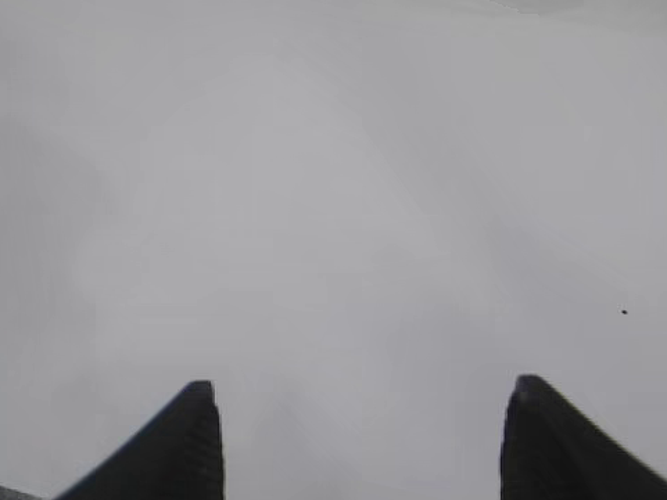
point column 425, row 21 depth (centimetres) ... 37.6
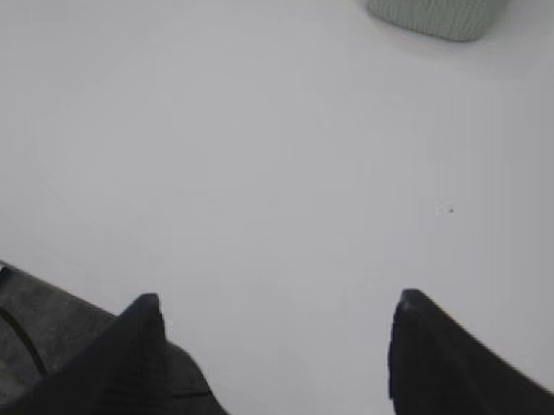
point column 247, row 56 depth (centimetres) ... 49.7
